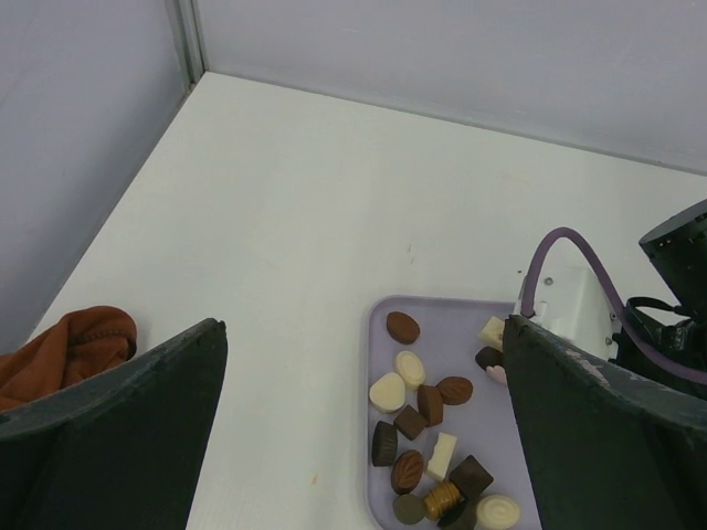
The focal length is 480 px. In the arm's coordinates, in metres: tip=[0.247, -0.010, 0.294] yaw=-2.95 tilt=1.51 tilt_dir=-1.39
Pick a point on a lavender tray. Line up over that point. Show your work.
Lavender tray: pixel (451, 319)
Spot straight below the gripper: (329, 498)
Offset right in the picture ≈ 0.116 m
Offset up in the picture ≈ 0.168 m
Picture right, in the arm's axes = (cos(yaw), sin(yaw)) = (cos(-2.95), sin(-2.95)) = (-0.982, -0.190)
Picture up, in the arm's axes = (-sin(yaw), cos(yaw)) = (0.190, -0.982)
Move = offset right × picture right + offset up × picture up = 0.116 × (-0.982, -0.190) + 0.168 × (0.190, -0.982) = (-0.082, -0.187) m
Target = tip + move = (0.247, -0.010) + (-0.082, -0.187) = (0.165, -0.197) m
Length of the move = √((-0.082)² + (-0.187)²) = 0.204 m
Lined up to begin with (within 0.02 m)? 0.204 ≥ 0.02, so no
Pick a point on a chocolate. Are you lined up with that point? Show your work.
Chocolate: pixel (387, 435)
Spot straight below the gripper: (329, 498)
Offset right in the picture ≈ 0.044 m
Offset up in the picture ≈ 0.045 m
Picture right, in the arm's axes = (cos(yaw), sin(yaw)) = (cos(-2.95), sin(-2.95)) = (-0.982, -0.190)
Picture up, in the arm's axes = (-sin(yaw), cos(yaw)) = (0.190, -0.982)
Move = offset right × picture right + offset up × picture up = 0.044 × (-0.982, -0.190) + 0.045 × (0.190, -0.982) = (-0.035, -0.053) m
Target = tip + move = (0.247, -0.010) + (-0.035, -0.053) = (0.212, -0.063) m
Length of the move = √((-0.035)² + (-0.053)²) = 0.064 m
Lined up (within 0.02 m)? 0.064 ≥ 0.02, so no
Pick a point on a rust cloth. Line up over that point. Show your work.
Rust cloth: pixel (87, 345)
Spot straight below the gripper: (329, 498)
Offset right in the picture ≈ -0.199 m
Offset up in the picture ≈ 0.100 m
Picture right, in the arm's axes = (cos(yaw), sin(yaw)) = (cos(-2.95), sin(-2.95)) = (-0.982, -0.190)
Picture up, in the arm's axes = (-sin(yaw), cos(yaw)) = (0.190, -0.982)
Move = offset right × picture right + offset up × picture up = -0.199 × (-0.982, -0.190) + 0.100 × (0.190, -0.982) = (0.214, -0.060) m
Target = tip + move = (0.247, -0.010) + (0.214, -0.060) = (0.461, -0.070) m
Length of the move = √(0.214² + (-0.060)²) = 0.222 m
Lined up to begin with (within 0.02 m)? 0.222 ≥ 0.02, so no
